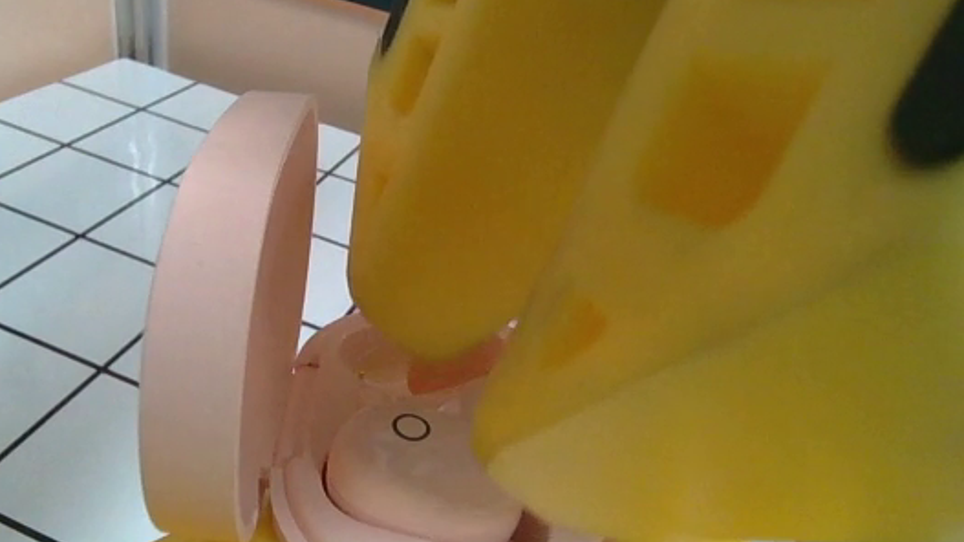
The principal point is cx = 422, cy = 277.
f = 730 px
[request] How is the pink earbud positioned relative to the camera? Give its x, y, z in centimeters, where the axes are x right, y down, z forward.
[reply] (-0.2, 2.0, 7.5)
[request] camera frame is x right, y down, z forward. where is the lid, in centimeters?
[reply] (-1.7, -0.2, 6.3)
